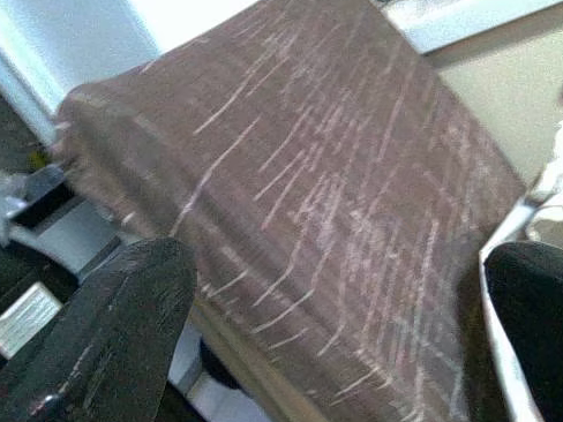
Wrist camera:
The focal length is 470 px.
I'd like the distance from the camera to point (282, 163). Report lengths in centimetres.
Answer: around 30.4 centimetres
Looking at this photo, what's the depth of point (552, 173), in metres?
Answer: around 0.301 metres
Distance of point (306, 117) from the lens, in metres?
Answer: around 0.346 metres
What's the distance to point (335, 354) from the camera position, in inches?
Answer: around 10.2 inches
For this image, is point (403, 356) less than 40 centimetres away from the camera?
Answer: yes
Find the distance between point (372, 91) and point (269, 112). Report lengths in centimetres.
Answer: around 12.8 centimetres
